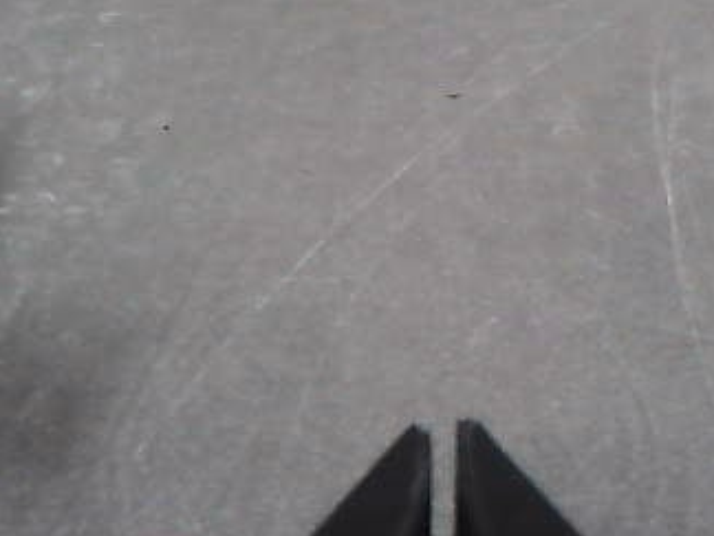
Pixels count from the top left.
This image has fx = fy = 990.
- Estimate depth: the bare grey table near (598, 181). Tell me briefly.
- Somewhere near 39.0 centimeters.
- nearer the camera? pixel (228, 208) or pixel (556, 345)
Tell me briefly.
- Pixel (556, 345) is the nearer one.
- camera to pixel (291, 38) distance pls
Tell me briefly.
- It's roughly 49.9 centimeters from the lens.
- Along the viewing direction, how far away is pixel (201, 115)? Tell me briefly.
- Approximately 43.4 centimeters.
